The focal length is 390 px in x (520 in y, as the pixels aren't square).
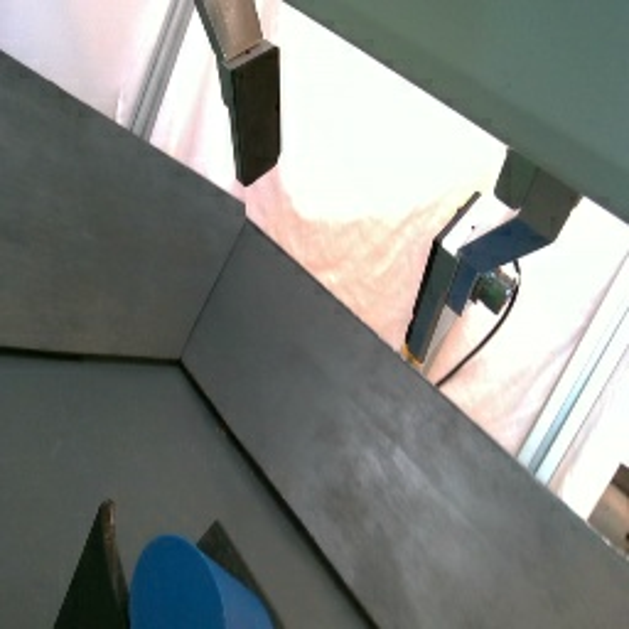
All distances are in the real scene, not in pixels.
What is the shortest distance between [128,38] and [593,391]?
1.028 meters

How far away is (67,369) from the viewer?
35.8cm

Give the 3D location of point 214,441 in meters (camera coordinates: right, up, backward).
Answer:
(-0.099, -0.100, -0.413)

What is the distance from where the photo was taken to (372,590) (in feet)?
1.128

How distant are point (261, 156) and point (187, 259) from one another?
14.96 inches

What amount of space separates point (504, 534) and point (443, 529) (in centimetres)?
5.9

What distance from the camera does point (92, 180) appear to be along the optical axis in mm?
403

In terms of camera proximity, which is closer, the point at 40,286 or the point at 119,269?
the point at 40,286

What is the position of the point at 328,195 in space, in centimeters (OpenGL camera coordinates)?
(3.5, 15.2, -63.8)

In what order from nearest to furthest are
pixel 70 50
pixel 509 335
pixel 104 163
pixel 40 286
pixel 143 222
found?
pixel 40 286 < pixel 104 163 < pixel 143 222 < pixel 509 335 < pixel 70 50

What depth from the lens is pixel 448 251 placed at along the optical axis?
107 mm

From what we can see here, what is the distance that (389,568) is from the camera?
0.353 m

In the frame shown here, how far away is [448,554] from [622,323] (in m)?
0.282

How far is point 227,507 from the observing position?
0.348 m

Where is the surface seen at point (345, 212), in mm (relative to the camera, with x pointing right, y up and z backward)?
(61, 127, -620)

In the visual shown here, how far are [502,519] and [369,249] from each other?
332 millimetres

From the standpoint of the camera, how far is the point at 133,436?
345 mm

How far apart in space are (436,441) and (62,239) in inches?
16.28

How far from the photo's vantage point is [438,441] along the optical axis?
0.421 metres

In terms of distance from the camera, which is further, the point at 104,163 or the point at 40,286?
the point at 104,163

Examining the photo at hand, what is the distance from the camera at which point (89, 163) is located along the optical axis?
403 millimetres

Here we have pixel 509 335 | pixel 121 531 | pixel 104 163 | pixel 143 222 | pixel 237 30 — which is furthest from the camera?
pixel 509 335

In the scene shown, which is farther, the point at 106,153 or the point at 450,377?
the point at 450,377
